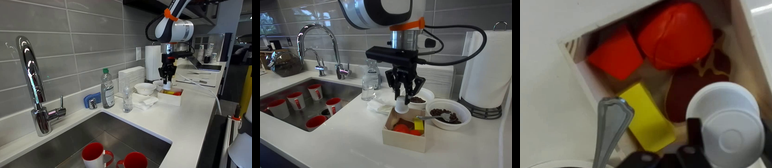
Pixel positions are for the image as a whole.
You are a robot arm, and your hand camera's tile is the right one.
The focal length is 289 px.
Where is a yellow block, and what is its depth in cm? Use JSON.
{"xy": [646, 117], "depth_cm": 24.8}
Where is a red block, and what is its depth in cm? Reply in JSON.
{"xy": [617, 56], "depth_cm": 22.2}
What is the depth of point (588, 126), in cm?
28.6
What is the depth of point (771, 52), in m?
0.269
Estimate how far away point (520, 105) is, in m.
0.278
